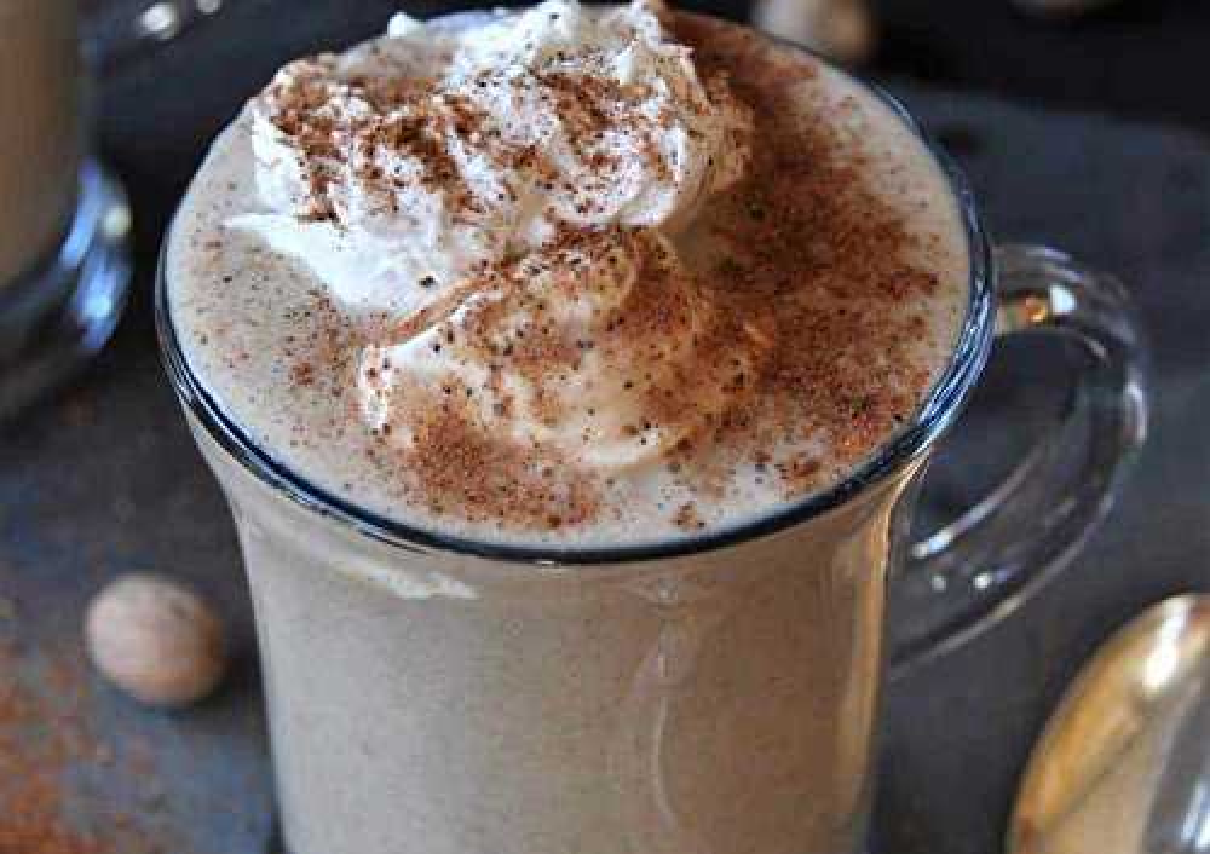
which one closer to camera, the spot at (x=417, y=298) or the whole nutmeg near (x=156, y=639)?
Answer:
The spot at (x=417, y=298) is nearer the lens.
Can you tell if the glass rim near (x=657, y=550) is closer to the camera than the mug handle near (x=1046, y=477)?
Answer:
Yep
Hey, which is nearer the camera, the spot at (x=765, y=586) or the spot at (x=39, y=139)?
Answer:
Closer: the spot at (x=765, y=586)
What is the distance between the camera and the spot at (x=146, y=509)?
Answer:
Approximately 41.0 centimeters.
